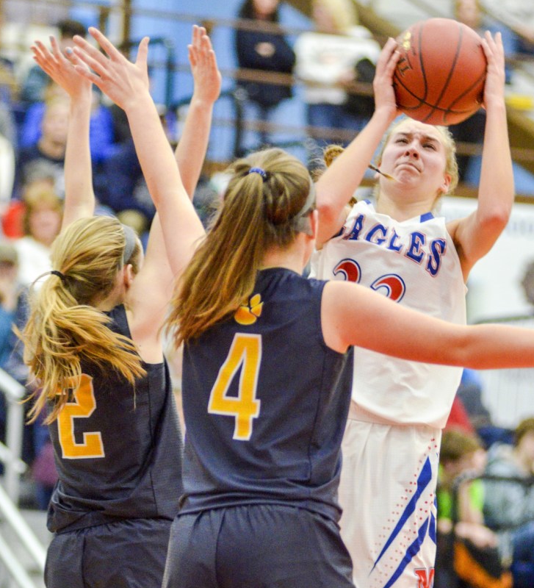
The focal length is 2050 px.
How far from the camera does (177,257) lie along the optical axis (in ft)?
18.5

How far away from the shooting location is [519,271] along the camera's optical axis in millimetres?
21825

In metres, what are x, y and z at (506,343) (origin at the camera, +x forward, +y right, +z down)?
(4.97, 0.58, 0.12)

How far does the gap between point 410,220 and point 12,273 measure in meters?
6.86

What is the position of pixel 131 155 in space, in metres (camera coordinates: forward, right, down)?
(18.05, -1.19, -1.22)

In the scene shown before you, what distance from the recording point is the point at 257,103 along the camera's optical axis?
21.1m

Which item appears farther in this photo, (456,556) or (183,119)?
(183,119)

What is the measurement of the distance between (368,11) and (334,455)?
72.0ft

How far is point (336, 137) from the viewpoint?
21.0 metres

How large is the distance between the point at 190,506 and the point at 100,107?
45.3 feet

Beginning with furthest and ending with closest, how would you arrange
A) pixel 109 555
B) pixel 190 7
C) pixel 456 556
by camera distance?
pixel 190 7 → pixel 456 556 → pixel 109 555

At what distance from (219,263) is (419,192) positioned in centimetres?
232

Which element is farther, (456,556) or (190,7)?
(190,7)

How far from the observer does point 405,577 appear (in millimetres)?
6982

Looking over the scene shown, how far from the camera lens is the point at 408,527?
7053 millimetres

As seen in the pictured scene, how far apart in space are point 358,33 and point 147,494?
16560 millimetres

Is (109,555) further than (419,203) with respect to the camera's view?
No

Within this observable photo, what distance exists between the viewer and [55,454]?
21.5ft

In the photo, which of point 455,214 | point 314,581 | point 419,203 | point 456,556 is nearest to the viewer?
point 314,581

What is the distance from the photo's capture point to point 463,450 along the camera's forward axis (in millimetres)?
14926

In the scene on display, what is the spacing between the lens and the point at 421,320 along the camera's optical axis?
4.95 m

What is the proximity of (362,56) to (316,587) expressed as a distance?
16982 mm

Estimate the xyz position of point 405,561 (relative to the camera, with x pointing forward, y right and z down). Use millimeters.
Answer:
(7002, 471, 913)
